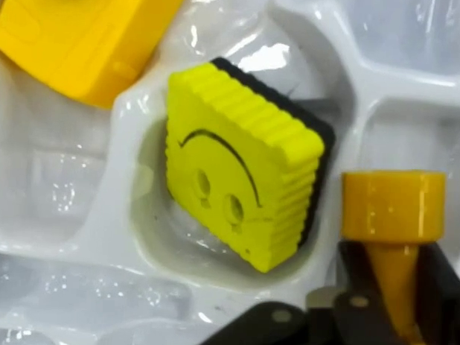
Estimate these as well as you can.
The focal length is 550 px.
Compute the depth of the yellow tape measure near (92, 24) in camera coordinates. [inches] ~6.4in
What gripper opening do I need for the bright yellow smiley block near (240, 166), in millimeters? ~52mm
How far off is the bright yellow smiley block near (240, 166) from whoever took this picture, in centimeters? ~15.3cm
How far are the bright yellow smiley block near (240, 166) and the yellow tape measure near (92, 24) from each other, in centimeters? ~6.3cm
